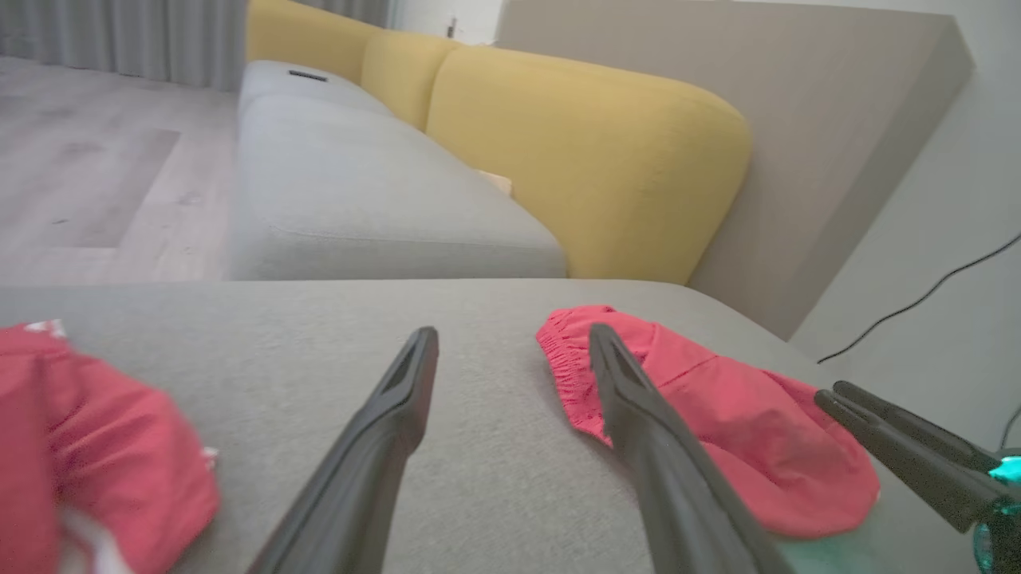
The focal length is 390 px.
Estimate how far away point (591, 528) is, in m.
0.213
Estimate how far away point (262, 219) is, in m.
0.533
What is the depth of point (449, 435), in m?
0.237
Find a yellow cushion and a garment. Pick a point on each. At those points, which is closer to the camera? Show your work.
Yellow cushion: at (618, 146), depth ≈ 73.2 cm
Garment: at (792, 461), depth ≈ 27.8 cm
Compare the depths: 27.8 < 73.2
Closer to the camera: garment
